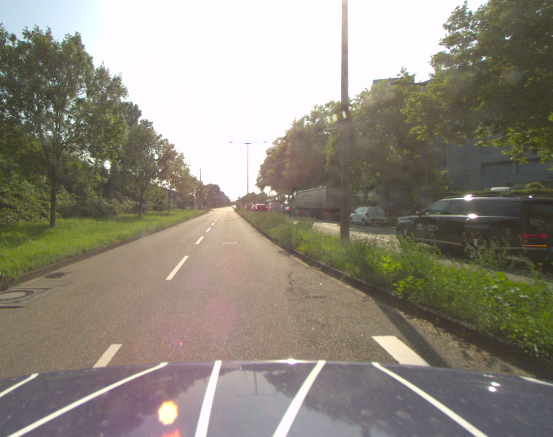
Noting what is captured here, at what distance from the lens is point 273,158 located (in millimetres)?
72074

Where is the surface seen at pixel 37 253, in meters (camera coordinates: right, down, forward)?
(-6.53, 0.98, 7.27)

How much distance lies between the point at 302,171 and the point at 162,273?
4103 cm

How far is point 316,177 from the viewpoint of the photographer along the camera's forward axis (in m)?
50.9

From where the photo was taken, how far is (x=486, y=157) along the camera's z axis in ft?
209

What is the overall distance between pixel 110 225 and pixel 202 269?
13.1 meters

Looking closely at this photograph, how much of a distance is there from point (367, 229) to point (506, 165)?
179ft

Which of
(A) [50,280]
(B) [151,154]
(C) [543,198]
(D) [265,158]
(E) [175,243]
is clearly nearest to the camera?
(A) [50,280]

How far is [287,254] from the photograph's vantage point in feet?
32.3

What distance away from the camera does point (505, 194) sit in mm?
34993

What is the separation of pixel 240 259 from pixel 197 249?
249 centimetres

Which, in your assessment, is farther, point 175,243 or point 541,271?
point 175,243

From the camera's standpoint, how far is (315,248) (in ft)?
26.9

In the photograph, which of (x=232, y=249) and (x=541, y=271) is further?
(x=232, y=249)

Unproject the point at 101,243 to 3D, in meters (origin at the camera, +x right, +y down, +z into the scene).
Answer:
(-6.57, 0.95, 10.41)

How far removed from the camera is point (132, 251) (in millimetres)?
10566

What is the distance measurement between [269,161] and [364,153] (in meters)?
47.4

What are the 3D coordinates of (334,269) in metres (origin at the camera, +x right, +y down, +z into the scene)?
(1.10, 1.05, 6.77)

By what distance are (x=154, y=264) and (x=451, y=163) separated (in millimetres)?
70646

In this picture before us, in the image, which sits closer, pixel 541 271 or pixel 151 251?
pixel 541 271

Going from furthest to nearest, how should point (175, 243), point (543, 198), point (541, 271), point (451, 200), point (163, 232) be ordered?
point (451, 200)
point (543, 198)
point (163, 232)
point (175, 243)
point (541, 271)

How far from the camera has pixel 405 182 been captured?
2857 cm

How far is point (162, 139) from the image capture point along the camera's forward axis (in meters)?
27.9
